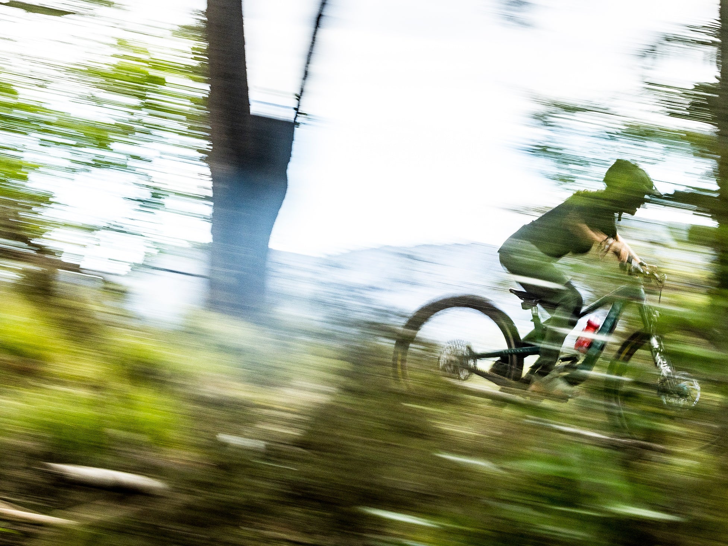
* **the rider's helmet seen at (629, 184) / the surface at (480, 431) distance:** 1.60 meters
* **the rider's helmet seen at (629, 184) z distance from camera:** 4.20 meters
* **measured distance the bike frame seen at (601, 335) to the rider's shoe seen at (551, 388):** 0.40 meters
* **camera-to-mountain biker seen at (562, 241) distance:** 4.08 meters
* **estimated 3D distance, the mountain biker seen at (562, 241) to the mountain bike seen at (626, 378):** 0.82 meters
